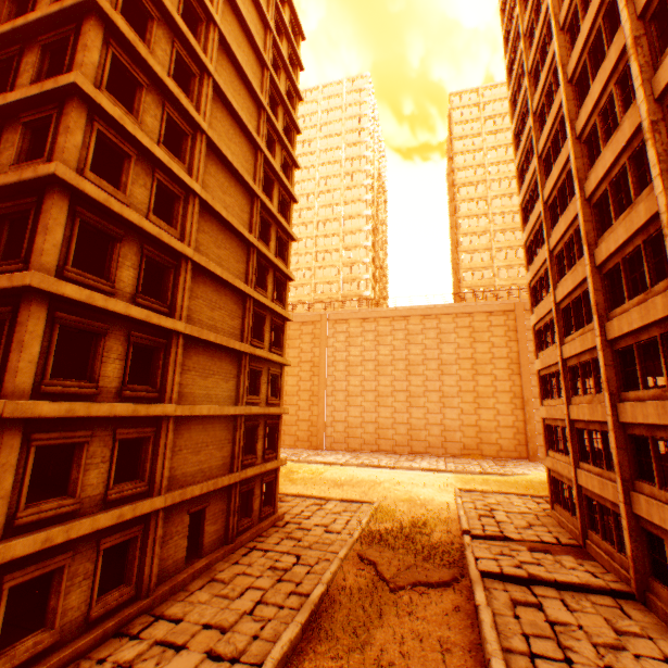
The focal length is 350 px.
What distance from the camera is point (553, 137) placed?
18417mm

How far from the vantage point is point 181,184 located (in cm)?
1396

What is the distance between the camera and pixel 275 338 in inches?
913

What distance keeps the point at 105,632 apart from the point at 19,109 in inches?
615

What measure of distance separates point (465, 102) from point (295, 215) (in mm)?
35498

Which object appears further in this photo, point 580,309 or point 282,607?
point 580,309

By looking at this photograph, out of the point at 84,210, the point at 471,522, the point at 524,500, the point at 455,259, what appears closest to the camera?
the point at 84,210

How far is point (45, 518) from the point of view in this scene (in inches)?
344

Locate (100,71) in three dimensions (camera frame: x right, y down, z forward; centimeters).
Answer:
(-729, -821, 1086)

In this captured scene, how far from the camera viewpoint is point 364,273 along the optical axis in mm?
59288

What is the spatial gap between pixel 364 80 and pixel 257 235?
65.8 meters

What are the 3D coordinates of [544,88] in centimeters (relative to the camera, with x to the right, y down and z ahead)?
(1171, -1364, 1927)

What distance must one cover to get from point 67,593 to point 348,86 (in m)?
82.2

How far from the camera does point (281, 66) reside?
960 inches

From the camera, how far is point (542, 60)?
19.7 meters

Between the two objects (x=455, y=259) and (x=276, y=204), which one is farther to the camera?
(x=455, y=259)

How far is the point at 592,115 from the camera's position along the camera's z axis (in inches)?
546

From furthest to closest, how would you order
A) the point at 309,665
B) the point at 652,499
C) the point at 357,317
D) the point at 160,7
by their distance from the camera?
the point at 357,317 > the point at 160,7 > the point at 652,499 > the point at 309,665

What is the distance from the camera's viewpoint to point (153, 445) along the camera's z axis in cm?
1230

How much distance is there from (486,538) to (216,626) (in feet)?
43.4

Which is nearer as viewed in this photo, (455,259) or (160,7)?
(160,7)

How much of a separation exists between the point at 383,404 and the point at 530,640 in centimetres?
3523

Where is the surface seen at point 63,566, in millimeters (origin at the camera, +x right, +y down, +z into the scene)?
(-7154, 6150, 9217)
